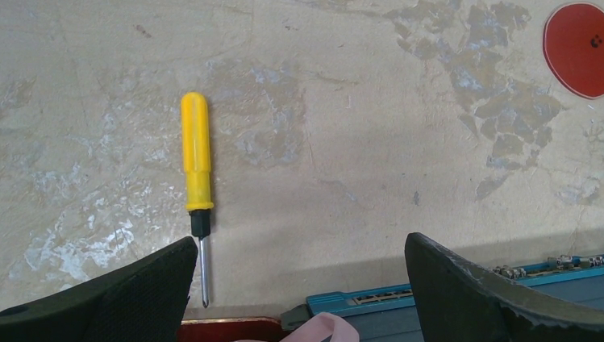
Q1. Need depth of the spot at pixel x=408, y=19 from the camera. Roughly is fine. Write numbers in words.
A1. twenty-eight centimetres

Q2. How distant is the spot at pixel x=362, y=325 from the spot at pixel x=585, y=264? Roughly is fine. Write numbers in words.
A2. eighteen centimetres

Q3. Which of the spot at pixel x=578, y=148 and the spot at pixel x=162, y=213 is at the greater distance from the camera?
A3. the spot at pixel x=578, y=148

